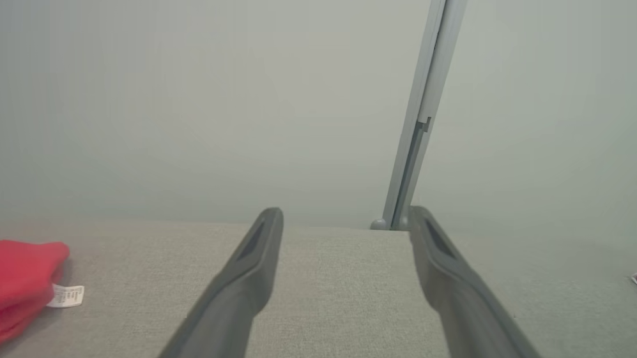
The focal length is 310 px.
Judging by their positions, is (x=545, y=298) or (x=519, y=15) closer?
(x=545, y=298)

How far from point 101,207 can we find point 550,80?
40.01 inches

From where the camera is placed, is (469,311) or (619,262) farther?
(619,262)

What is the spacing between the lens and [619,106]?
700mm

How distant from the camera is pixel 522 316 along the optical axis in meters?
0.30

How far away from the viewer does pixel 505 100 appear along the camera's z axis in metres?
0.68

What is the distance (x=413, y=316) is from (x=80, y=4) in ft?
2.25

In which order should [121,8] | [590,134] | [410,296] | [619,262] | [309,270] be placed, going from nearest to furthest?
[410,296]
[309,270]
[619,262]
[121,8]
[590,134]

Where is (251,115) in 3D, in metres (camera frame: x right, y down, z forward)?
(-0.131, -0.124, 0.644)

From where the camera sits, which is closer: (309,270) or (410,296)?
(410,296)

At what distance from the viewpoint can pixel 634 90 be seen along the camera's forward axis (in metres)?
0.69

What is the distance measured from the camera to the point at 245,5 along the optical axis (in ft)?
1.88

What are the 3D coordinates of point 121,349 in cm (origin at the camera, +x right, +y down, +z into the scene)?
(-14.6, 12.7, 23.6)

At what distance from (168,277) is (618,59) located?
0.99 metres

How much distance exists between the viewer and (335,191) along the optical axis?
2.378 feet

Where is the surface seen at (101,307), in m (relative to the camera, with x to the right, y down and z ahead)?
(-0.183, 0.110, 0.273)

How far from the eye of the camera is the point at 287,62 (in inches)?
24.13

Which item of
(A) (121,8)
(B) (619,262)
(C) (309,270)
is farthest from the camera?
(A) (121,8)

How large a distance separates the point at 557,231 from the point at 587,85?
0.41 meters

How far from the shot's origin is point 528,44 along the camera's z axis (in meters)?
0.64

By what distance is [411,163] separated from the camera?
2.399 feet

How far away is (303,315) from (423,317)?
114 mm

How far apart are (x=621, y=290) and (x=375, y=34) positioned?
1.881 feet
